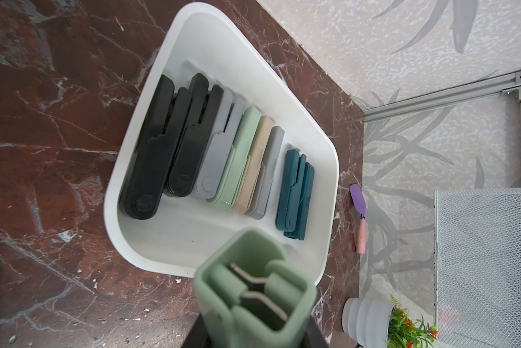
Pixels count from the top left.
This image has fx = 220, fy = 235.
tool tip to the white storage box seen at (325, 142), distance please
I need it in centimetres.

35.3 centimeters

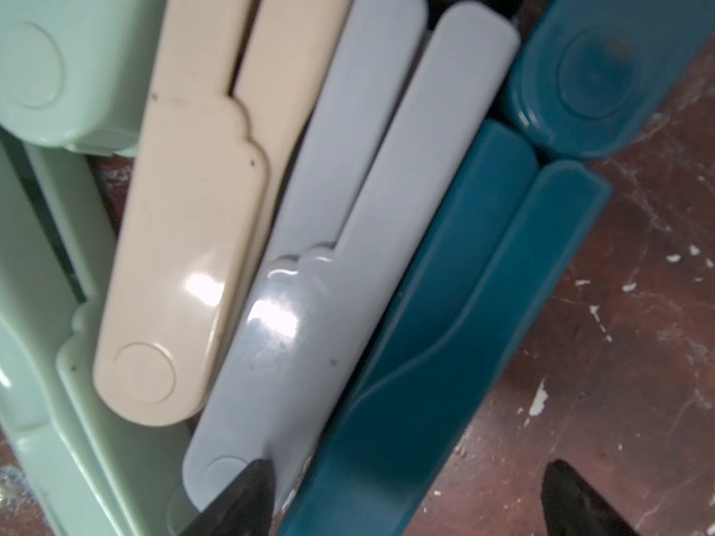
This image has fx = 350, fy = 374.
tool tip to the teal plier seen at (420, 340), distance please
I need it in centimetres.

3.7 centimeters

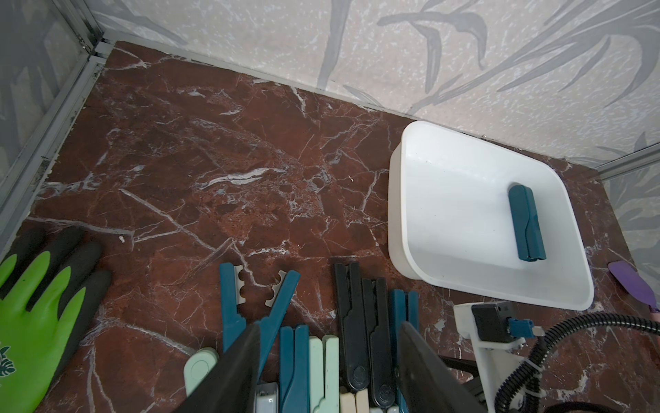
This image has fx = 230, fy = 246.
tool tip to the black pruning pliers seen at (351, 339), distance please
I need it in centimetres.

22.5 centimeters

